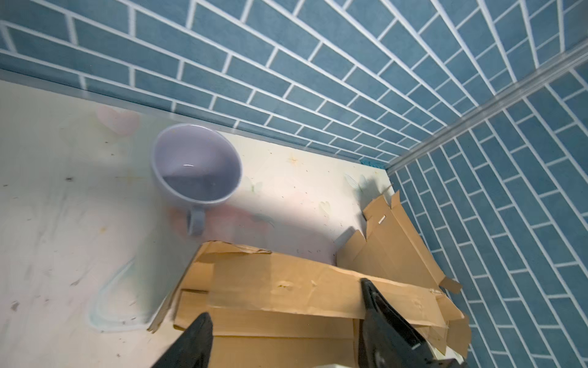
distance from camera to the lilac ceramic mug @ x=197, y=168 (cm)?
34.8 cm

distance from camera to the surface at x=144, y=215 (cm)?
28.9 cm

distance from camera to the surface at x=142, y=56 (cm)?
30.6 cm

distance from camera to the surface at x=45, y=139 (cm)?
26.3 cm

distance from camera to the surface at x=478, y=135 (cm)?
63.4 cm

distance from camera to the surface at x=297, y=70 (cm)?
37.9 cm

